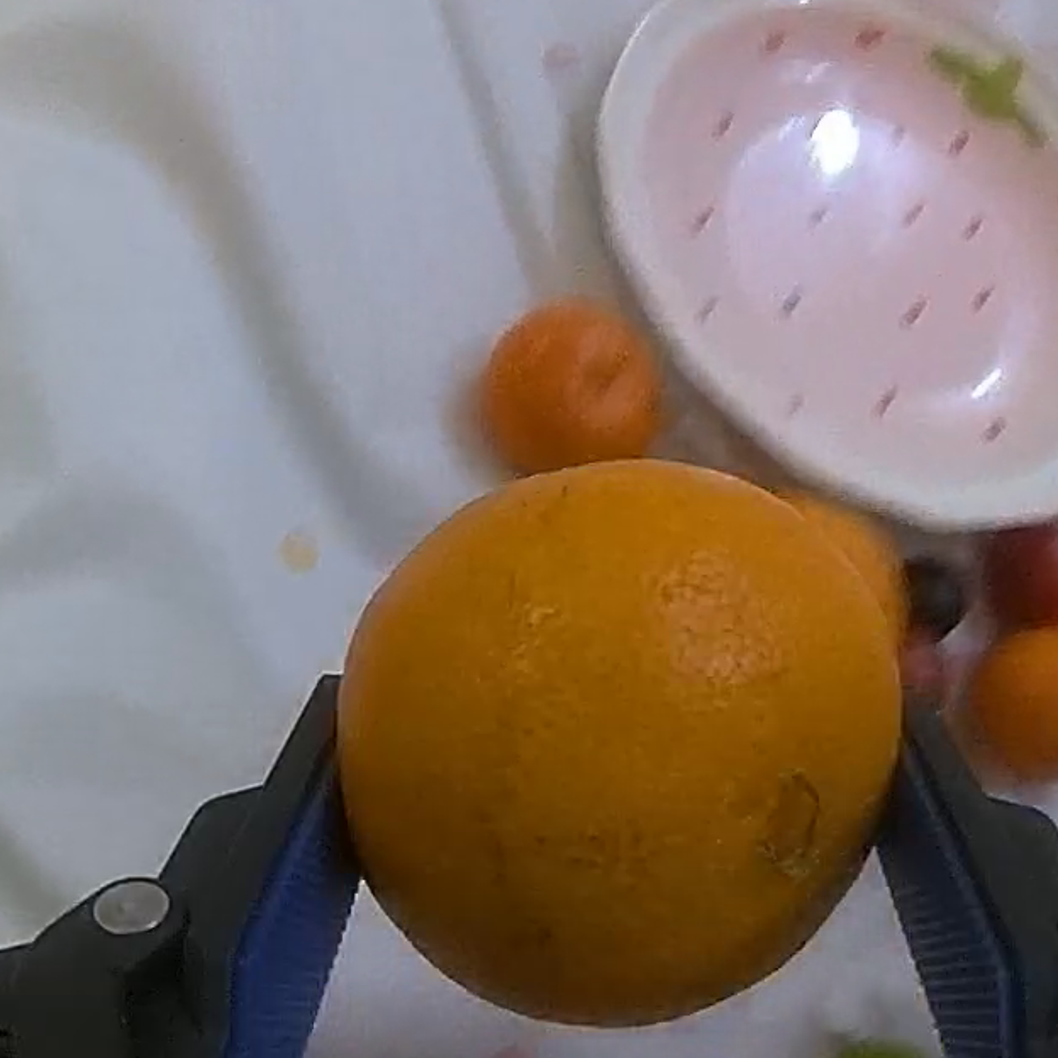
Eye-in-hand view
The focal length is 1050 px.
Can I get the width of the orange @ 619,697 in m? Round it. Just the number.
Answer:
0.06
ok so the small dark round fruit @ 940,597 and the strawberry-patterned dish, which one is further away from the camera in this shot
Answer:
strawberry-patterned dish
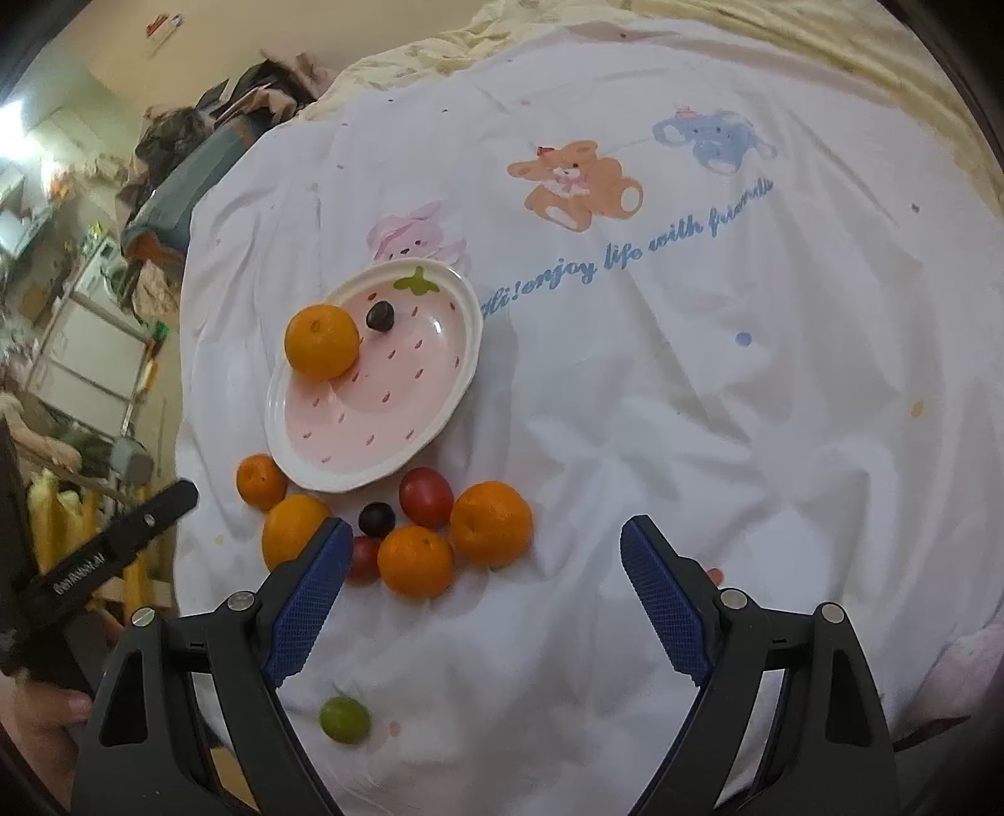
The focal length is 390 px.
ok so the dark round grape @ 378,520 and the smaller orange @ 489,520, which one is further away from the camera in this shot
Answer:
dark round grape
